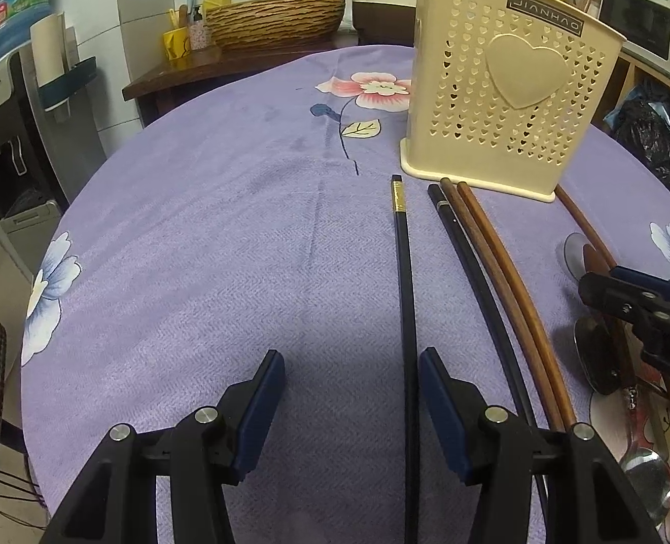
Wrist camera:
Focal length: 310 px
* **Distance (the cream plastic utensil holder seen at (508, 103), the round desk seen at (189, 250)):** 21.7 centimetres
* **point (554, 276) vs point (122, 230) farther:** point (122, 230)
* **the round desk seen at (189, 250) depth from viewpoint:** 16.8 centimetres
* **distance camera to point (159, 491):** 8.8 centimetres
